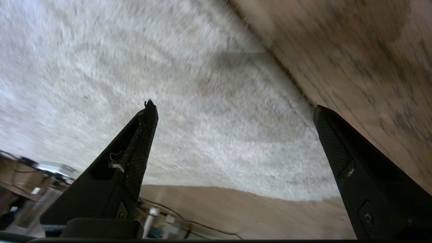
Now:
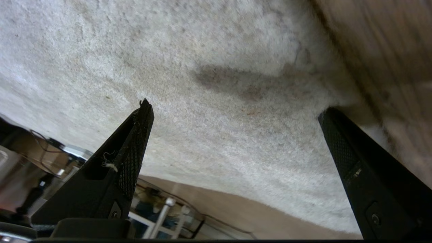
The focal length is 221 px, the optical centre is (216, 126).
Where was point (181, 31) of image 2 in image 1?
[145, 30]
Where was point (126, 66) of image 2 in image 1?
[102, 64]
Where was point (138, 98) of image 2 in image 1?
[114, 94]
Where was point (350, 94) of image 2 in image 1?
[272, 69]
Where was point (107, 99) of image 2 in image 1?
[85, 99]
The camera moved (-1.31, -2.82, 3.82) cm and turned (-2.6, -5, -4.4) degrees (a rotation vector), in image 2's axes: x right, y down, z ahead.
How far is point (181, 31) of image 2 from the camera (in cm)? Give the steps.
Same point in image 1: (145, 30)
Lens distortion: small
Corrected for the turn = (145, 30) rotated by (2.6, 5, 4.4) degrees = (172, 16)
Shift in y = 16 - 31 = -15 px
Pixels from centre = 16 - 126 = -110 px
Depth = (focal length * move down - pixels from centre * move ahead) / shift = (221 * (-2.82) - (-110) * 3.82) / (-15) = (-623.22 - (-420.2)) / (-15) = -203.02 / (-15) = 13.5 cm
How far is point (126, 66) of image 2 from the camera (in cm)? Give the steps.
Same point in image 1: (102, 64)
Lens distortion: small
Corrected for the turn = (102, 64) rotated by (2.6, 5, 4.4) degrees = (129, 48)
Shift in y = 48 - 66 = -18 px
Pixels from centre = 48 - 126 = -78 px
Depth = (focal length * move down - pixels from centre * move ahead) / shift = (221 * (-2.82) - (-78) * 3.82) / (-18) = (-623.22 - (-297.96)) / (-18) = -325.26 / (-18) = 18.1 cm
